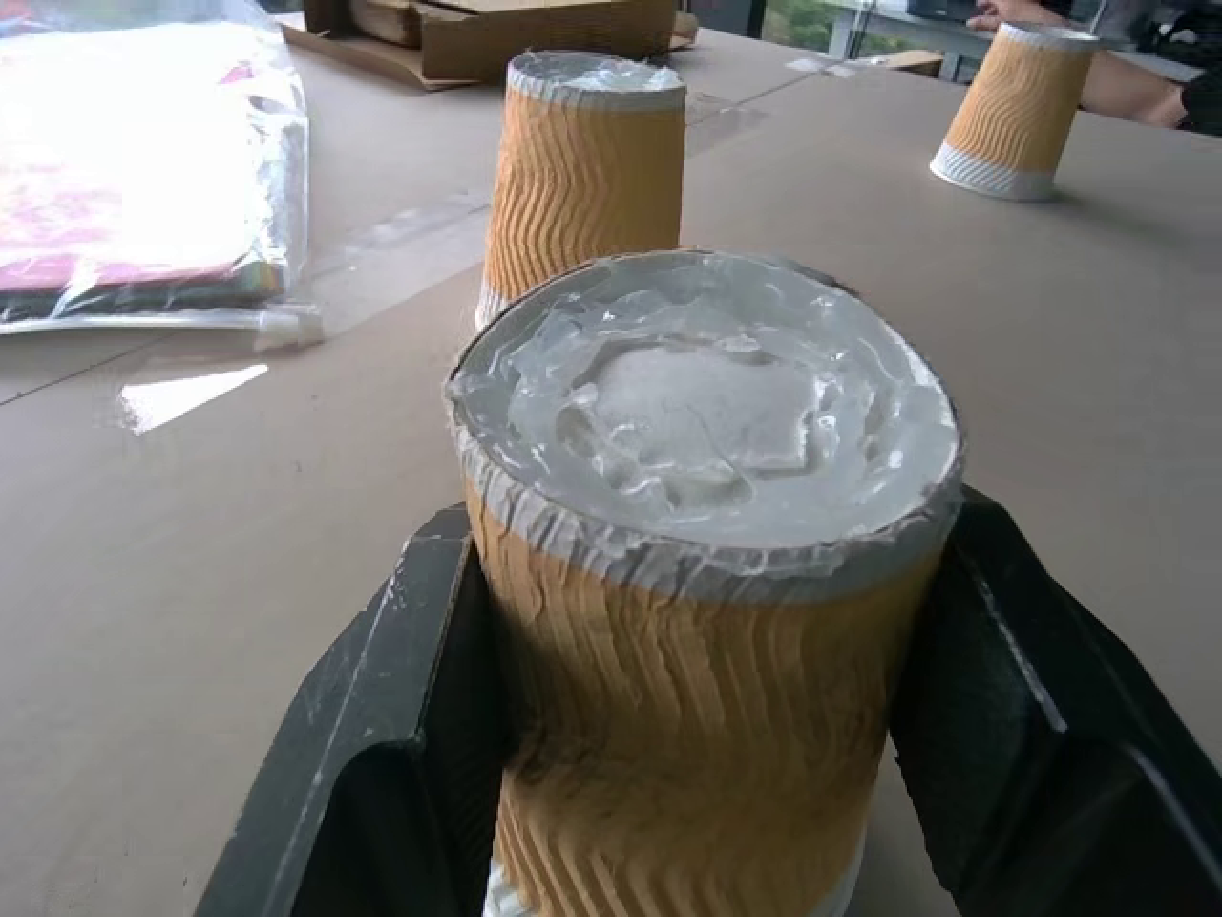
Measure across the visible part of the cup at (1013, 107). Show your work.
True size ≈ 5.9 cm
Opposite edges: (968, 93), (1070, 125)
Size in pixels = √((1070 - 968)² + (125 - 93)²) = 107 px
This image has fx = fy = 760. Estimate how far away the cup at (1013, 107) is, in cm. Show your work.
Distance = focal length × true size / size in pixels = 760 × 5.9 / 107 = 41.9 cm
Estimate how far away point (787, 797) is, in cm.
7.3
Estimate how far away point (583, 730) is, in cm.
7.1
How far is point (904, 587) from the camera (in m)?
0.067
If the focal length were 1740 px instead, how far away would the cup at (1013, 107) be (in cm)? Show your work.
Distance = focal length × true size / size in pixels = 1740 × 5.9 / 107 = 95.9 cm
